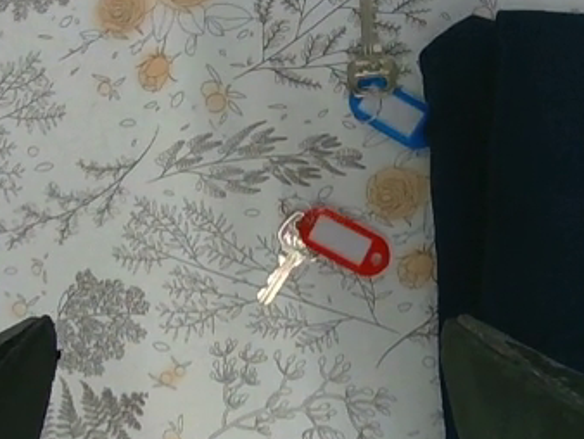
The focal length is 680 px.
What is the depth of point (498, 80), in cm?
30.4
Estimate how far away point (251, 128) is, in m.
0.353
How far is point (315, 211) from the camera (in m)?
0.345
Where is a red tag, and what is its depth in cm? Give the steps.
Location: (334, 235)
Edge pixels: (300, 218), (387, 264)
Apparent size = √((387 - 300)² + (264 - 218)²) = 98 px
Physical size ≈ 5.0 cm
Depth = focal length · physical size / apparent size = 680 · 5.0 / 98 = 34.7 cm
